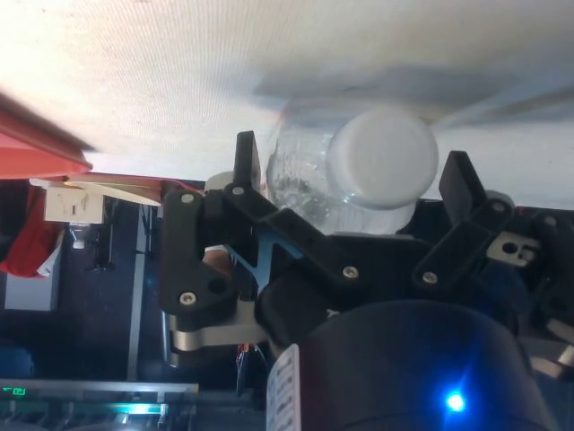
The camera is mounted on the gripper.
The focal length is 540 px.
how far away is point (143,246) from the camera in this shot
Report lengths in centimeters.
About 442.0 cm from the camera.
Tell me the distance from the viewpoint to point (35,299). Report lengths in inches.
About 169.9 in from the camera.
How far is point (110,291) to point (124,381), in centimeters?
Around 73.3 cm.
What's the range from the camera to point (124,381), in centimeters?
Around 442.6 cm.
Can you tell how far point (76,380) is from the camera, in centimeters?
Roughly 436.0 cm from the viewpoint.
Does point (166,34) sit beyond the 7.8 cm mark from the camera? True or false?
true
